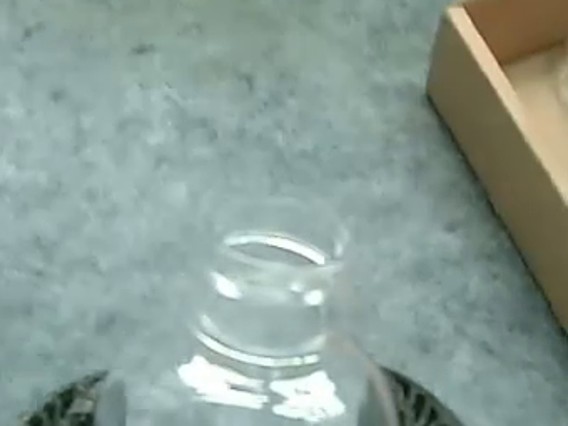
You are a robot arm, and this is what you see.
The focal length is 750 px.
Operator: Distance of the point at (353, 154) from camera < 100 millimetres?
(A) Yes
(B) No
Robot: (B) No
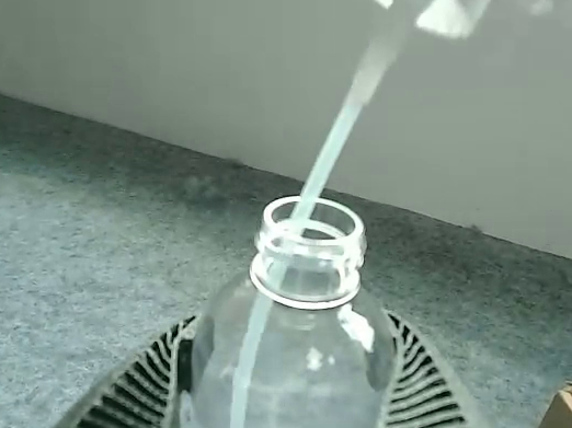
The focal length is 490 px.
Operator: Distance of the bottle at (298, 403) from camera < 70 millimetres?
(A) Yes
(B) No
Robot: (B) No
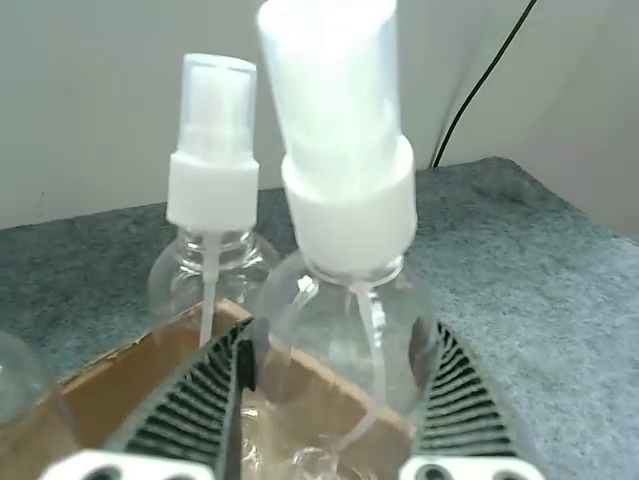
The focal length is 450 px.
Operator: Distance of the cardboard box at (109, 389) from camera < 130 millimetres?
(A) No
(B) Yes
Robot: (A) No
